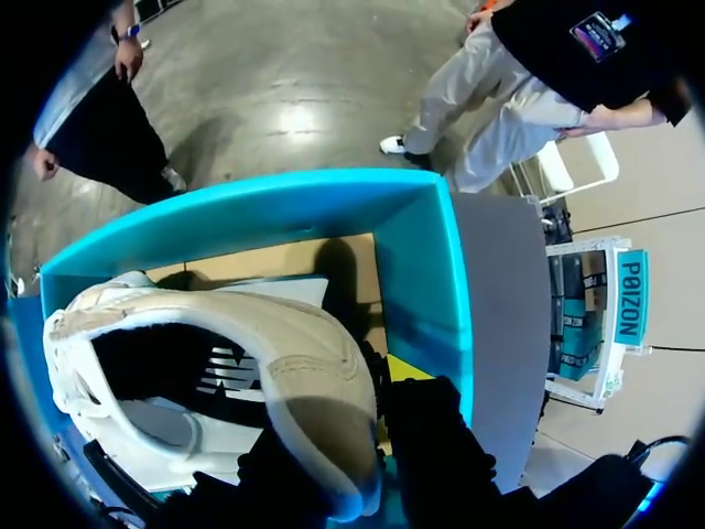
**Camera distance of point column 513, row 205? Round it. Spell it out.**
thirty-one centimetres

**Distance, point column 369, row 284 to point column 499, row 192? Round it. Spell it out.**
one hundred forty-nine centimetres

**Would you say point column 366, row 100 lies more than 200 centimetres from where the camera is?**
no

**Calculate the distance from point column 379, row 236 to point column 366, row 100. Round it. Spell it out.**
one hundred thirty-four centimetres

